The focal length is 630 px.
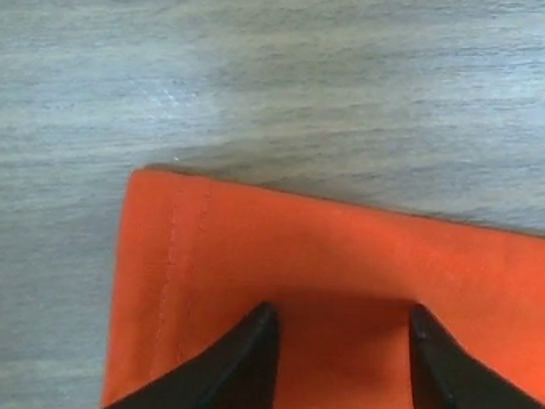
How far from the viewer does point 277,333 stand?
0.144m

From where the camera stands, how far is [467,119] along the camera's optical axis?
14.4cm

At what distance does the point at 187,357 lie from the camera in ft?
0.507

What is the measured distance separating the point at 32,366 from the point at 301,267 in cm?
6.9

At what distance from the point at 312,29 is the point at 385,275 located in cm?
5.9

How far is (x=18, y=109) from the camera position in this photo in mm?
145

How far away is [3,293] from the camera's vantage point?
0.154m

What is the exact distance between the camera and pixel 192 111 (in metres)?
0.145

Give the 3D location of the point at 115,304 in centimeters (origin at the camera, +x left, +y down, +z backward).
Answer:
(3.6, 2.4, -15.3)

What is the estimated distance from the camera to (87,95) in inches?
5.69

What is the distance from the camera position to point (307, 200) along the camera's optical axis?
5.74 inches

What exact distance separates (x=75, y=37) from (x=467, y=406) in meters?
0.111

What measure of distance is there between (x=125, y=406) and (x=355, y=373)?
80 mm

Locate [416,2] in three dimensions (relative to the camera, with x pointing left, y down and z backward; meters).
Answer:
(-0.032, -0.045, -0.140)

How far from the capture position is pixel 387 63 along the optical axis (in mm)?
142

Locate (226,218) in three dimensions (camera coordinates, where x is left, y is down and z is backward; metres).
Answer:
(0.010, 0.003, -0.146)

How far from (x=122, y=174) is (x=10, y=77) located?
0.030 m

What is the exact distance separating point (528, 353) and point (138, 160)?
107 mm
